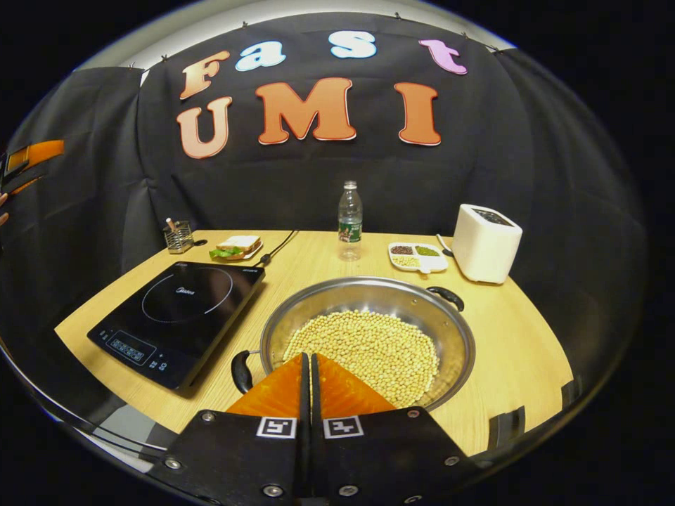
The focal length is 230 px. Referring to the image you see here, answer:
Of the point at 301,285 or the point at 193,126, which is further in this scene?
the point at 193,126

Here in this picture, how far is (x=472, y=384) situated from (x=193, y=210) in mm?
1174

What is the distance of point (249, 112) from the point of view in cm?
66.4

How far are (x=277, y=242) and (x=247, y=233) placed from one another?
18.4 cm

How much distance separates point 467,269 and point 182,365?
2.017 feet

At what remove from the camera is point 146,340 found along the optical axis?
0.745ft

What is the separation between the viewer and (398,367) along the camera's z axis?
268 mm

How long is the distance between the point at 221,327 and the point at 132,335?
17.0cm

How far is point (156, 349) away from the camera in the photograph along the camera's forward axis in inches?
8.58

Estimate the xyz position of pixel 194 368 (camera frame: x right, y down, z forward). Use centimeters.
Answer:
(-17.9, 17.1, 21.0)

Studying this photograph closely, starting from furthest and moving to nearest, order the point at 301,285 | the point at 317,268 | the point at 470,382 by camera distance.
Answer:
the point at 317,268 → the point at 301,285 → the point at 470,382

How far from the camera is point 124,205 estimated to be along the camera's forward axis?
65.7 cm

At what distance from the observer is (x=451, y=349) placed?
253mm

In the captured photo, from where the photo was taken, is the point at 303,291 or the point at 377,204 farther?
the point at 377,204

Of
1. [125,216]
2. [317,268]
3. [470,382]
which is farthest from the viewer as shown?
[125,216]

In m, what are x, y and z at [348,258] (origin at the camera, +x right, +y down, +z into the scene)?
(0.030, 0.016, 0.615)

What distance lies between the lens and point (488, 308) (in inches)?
15.72

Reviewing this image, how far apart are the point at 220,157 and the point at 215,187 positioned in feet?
0.490

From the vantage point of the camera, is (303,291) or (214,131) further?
(214,131)

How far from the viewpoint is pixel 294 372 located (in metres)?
0.115

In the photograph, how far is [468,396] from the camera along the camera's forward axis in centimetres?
21.4

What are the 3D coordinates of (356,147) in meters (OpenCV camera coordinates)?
(0.081, -0.431, 0.730)

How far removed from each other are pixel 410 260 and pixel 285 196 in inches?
21.25
